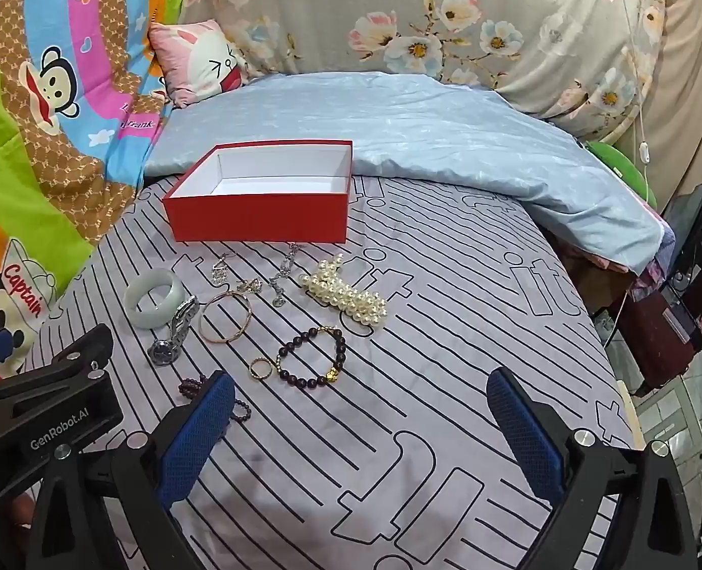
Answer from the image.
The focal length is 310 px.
Q: For this image, determine the depth of the spot at pixel column 395, row 115. Answer in centimeters. Answer in JSON.
A: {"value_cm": 67.9}
Q: Next, the distance between the spot at pixel column 395, row 115 and the spot at pixel column 285, row 48. Answer in centimeters. Answer in JSON.
A: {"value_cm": 66.3}
Q: From the camera's point of view, is the spot at pixel column 285, row 48 or the spot at pixel column 379, row 406 farther away? Answer in JSON.
A: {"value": "spot at pixel column 285, row 48"}
